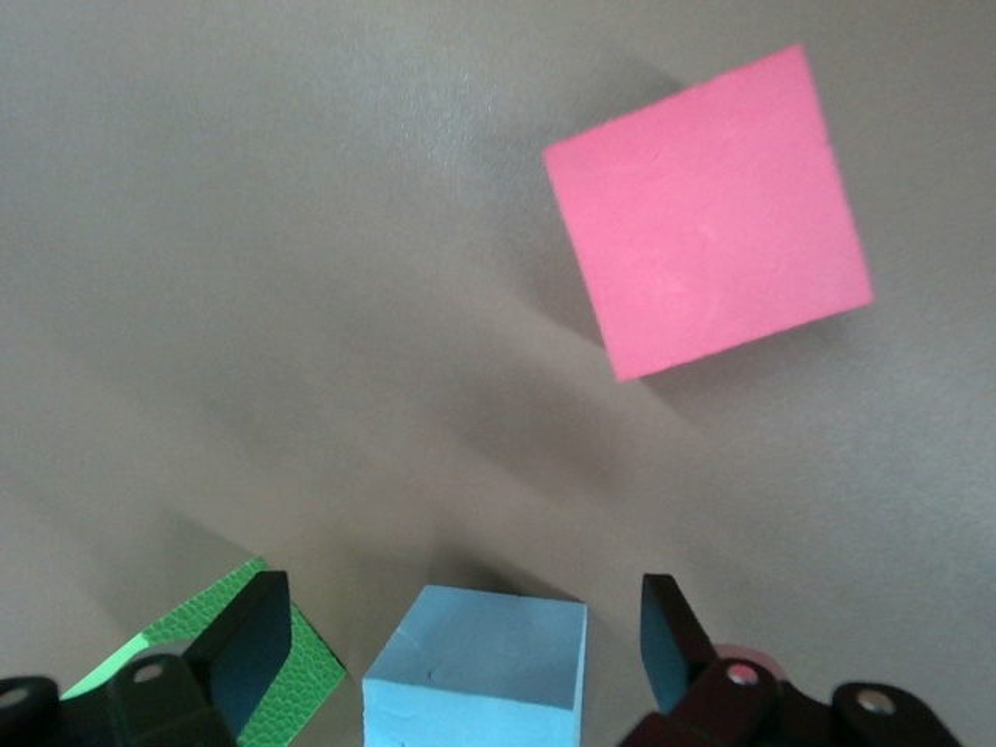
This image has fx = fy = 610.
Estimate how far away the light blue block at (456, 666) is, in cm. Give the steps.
Physical size ≈ 6.4 cm
Edges: (371, 666), (584, 666)
Size in pixels = 584 - 371 = 213 px
Depth = focal length · physical size / size in pixels = 610 · 6.4 / 213 = 18.3 cm
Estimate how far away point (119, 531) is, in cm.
25.7
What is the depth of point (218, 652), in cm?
11.5
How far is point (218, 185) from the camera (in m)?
0.23
